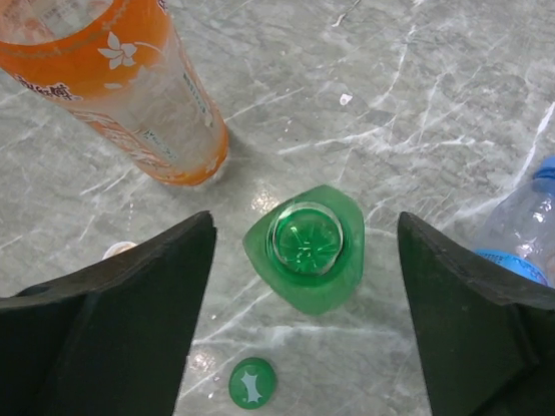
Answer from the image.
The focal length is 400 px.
To approach the orange drink bottle @ column 82, row 30 from the side facing the green cap @ column 253, row 378, do I come in from the right or left, in the camera view?
Answer:
Right.
To keep the orange drink bottle @ column 82, row 30 in view, which half of the photo should you cover, the right or left?
Answer:
Right.
Is `depth(the orange drink bottle @ column 82, row 30) - depth(the green cap @ column 253, row 378)` positive or negative?
Answer:
Negative.
If the green cap @ column 253, row 378 were perfectly sharp in this shot, would any blur on the green bottle @ column 305, row 248 come from it being in front of the focus or behind the focus?
Answer:
In front of the focus.
